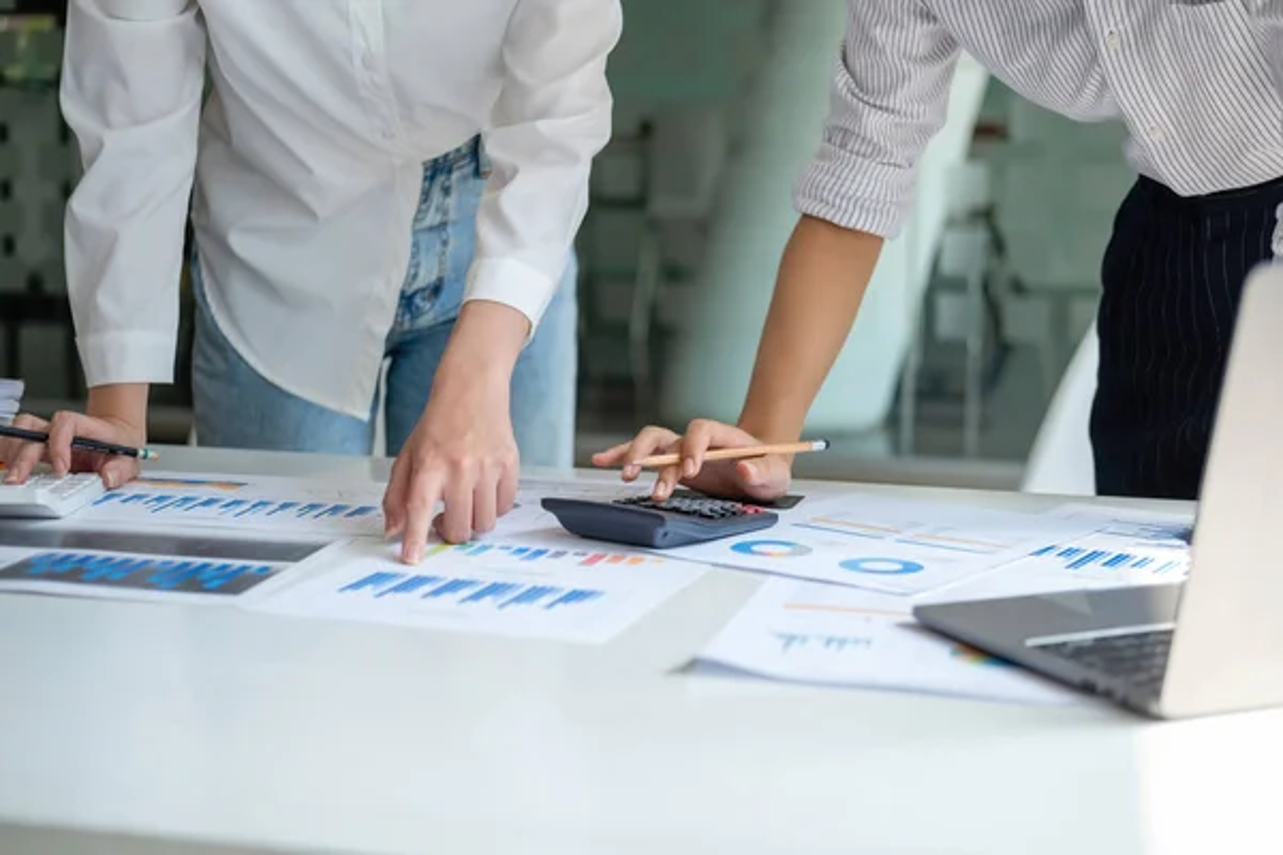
Does the camera see the black calculator at a greater distance than the surface at [856, 682]? Answer yes or no.
=> Yes.
Depth check: is the pencil seen at [734, 454] in front of the surface at [405, 366] from the camera's point of view? Answer yes or no.
=> Yes.
The surface at [1217, 548] is how far from the camera? Report lengths in feet.
=> 4.1 ft.
